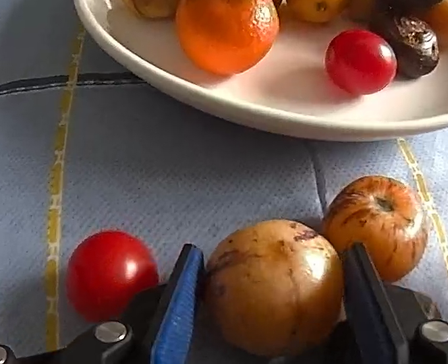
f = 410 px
Q1. Could you estimate how far the round yellow-brown fruit at (274, 295) is from the camera? [cm] Digits only.
A1. 10.4

Q2. What's the spatial distance between the red tomato at (110, 272) and the striped orange fruit at (374, 226)? [cm] Digits only.
A2. 8.3

Q3. need distance the round yellow-brown fruit at (274, 295) to the surface at (71, 354)
[cm] Digits only.
A3. 5.4

Q4. How far away does the red tomato at (110, 272) sit from the point where this was shot? [cm] Digits only.
A4. 11.4

Q5. How far away does the surface at (379, 257) sit from the point where this was shot? [cm] Digits only.
A5. 12.3

Q6. How far away from the viewer does the striped orange fruit at (374, 226) sit? [cm] Digits only.
A6. 12.5

